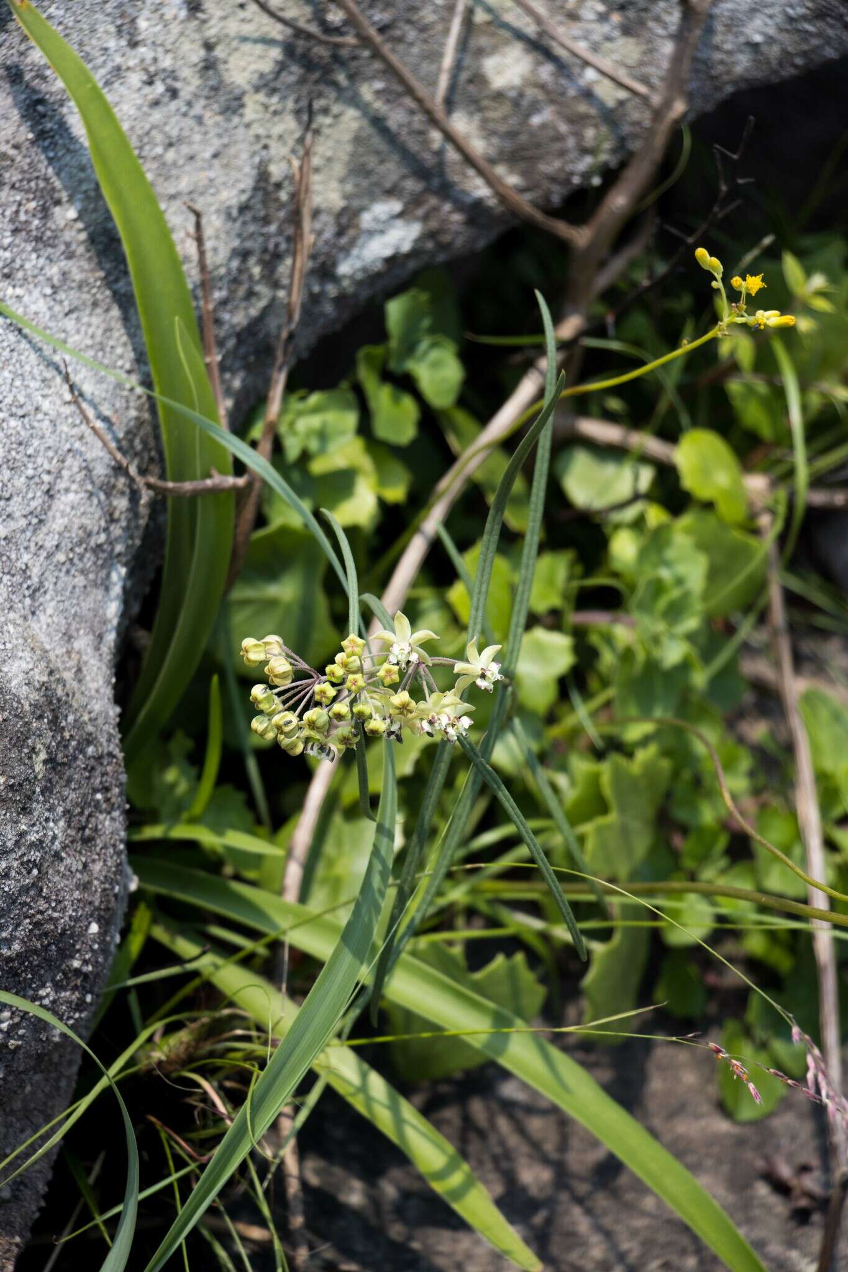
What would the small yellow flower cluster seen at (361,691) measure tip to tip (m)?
0.051 metres end to end.
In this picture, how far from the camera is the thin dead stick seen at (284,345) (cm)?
About 34.5 centimetres.
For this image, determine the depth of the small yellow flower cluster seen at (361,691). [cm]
Maybe 24.1 centimetres.
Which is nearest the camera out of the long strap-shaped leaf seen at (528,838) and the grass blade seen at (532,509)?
The long strap-shaped leaf is the nearer one.
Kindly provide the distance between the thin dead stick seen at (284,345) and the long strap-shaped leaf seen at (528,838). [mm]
Somewhere around 168 millimetres.
